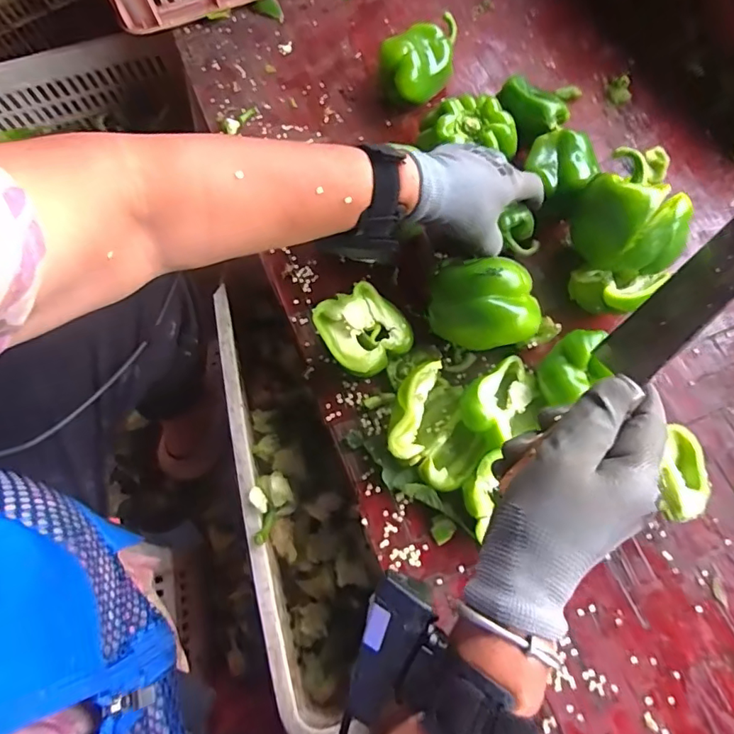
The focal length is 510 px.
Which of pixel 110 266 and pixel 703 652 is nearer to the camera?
pixel 110 266

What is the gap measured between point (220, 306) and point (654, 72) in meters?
0.599

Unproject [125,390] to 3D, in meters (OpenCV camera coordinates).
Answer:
(-0.214, 0.019, 0.449)

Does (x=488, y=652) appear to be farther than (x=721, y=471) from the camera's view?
No

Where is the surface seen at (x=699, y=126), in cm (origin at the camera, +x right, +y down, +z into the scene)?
(37.3, -27.2, 55.4)

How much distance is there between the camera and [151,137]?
29.2 cm

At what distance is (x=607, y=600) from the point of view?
0.417m

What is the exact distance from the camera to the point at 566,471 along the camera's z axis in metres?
0.265

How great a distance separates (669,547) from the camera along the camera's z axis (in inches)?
16.79

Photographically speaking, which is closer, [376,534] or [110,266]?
[110,266]

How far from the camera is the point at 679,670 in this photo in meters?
0.399

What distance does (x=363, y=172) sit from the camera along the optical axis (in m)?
0.340

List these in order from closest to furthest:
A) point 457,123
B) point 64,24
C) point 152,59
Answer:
point 457,123 < point 152,59 < point 64,24

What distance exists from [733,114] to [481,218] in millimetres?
387

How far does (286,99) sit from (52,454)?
46.6 cm

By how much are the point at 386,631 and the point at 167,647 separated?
0.542 ft

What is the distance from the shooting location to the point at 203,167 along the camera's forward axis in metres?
0.297

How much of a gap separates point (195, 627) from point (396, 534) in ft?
1.545

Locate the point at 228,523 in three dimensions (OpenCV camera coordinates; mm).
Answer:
(-211, 235, 788)

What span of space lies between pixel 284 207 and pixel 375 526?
0.891 ft

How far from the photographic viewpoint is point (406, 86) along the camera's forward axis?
53.3 centimetres

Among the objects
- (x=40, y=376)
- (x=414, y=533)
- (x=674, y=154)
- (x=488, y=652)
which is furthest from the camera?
(x=674, y=154)

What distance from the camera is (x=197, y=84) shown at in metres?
0.613
